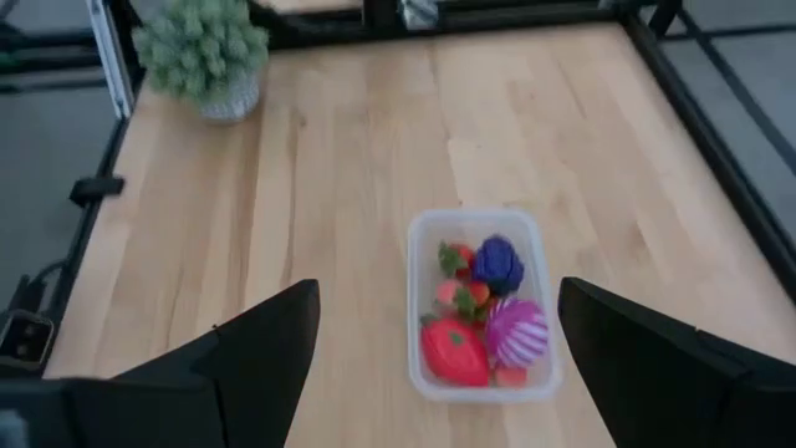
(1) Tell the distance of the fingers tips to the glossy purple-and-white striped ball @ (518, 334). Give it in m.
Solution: around 0.228 m
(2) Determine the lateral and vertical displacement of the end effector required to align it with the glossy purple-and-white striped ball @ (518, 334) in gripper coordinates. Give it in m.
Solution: 0.081 m right, 0.132 m down
